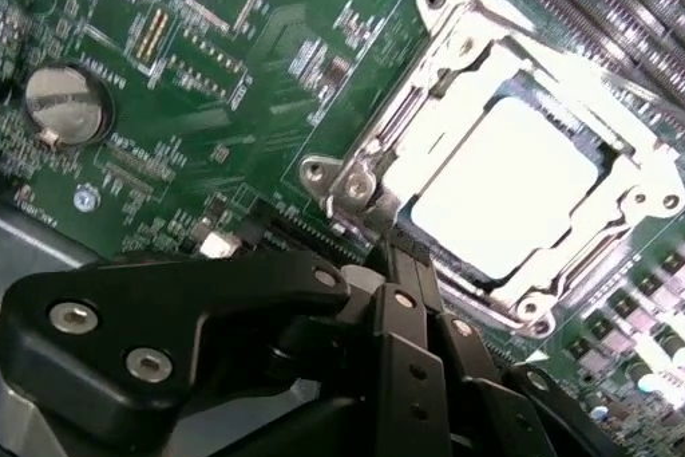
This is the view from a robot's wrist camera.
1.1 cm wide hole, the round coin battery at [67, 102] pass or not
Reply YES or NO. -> NO
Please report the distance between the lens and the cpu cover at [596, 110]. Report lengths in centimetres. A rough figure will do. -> It's about 15 cm away.
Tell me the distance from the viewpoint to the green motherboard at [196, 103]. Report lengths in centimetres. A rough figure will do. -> About 15 cm.
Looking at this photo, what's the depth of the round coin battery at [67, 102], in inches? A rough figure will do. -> About 6 in.
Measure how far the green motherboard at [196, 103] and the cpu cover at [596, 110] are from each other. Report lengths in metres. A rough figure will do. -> Roughly 0.11 m in a straight line.
